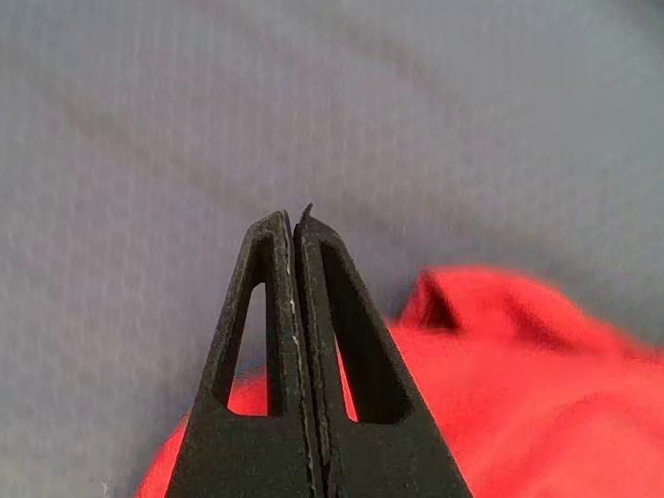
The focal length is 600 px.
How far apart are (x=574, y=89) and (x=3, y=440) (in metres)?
0.251

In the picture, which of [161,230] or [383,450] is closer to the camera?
[383,450]

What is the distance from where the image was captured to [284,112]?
22.5 cm

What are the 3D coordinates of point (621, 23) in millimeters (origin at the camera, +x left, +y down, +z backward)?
(-118, -94, -271)

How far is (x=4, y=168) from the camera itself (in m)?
0.194

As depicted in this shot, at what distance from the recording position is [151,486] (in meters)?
0.194

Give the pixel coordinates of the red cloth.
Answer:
(571, 432)

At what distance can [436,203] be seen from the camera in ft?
0.779

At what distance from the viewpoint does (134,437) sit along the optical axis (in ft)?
0.641

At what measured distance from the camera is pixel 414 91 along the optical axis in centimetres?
24.0

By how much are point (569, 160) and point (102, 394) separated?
0.650ft

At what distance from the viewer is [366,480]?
0.250ft

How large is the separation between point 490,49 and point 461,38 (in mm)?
13

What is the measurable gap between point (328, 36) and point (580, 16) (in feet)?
0.356

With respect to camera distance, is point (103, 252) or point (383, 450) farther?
point (103, 252)

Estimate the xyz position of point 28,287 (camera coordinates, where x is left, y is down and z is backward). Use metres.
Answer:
(0.103, 0.013, -0.191)

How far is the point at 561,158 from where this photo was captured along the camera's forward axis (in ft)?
0.831
